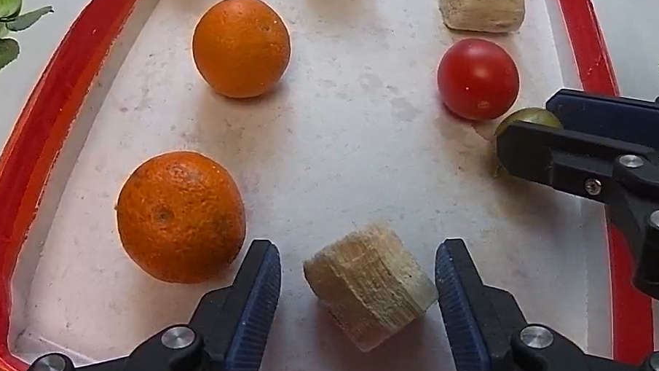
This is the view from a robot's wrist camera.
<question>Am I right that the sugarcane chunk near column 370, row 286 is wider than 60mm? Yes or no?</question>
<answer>No</answer>
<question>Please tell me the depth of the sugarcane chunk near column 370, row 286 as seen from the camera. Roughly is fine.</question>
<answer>Somewhere near 11cm.</answer>
